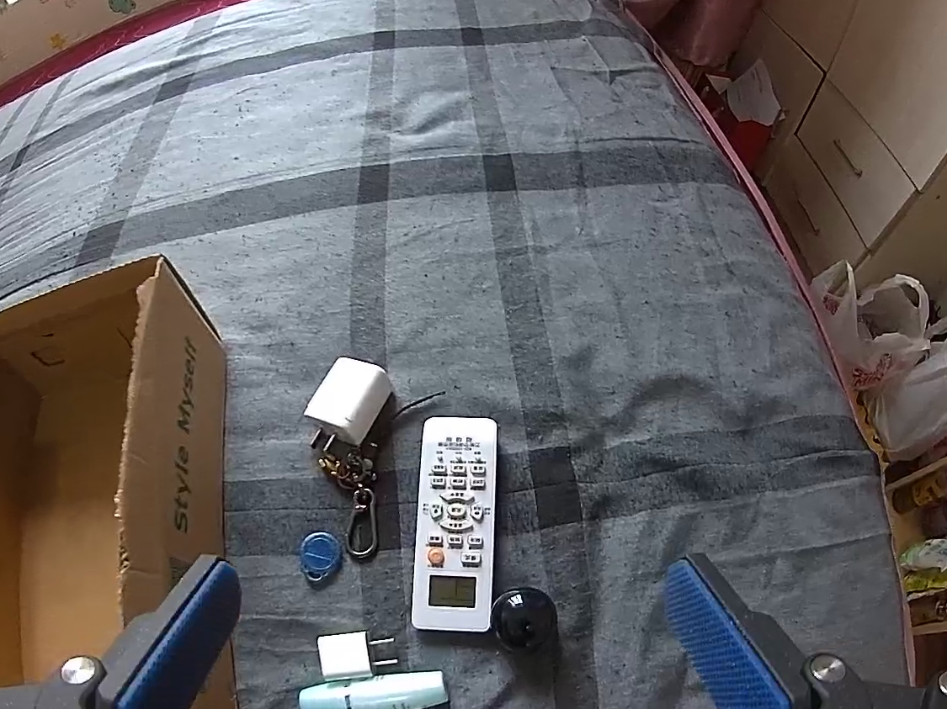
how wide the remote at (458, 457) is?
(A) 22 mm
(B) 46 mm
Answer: (B) 46 mm
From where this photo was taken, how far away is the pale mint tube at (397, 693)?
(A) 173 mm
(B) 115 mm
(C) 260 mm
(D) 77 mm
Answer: (C) 260 mm
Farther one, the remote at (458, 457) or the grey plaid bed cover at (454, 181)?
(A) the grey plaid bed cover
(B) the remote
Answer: (A) the grey plaid bed cover
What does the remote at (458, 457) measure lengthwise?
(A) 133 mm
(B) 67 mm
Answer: (A) 133 mm
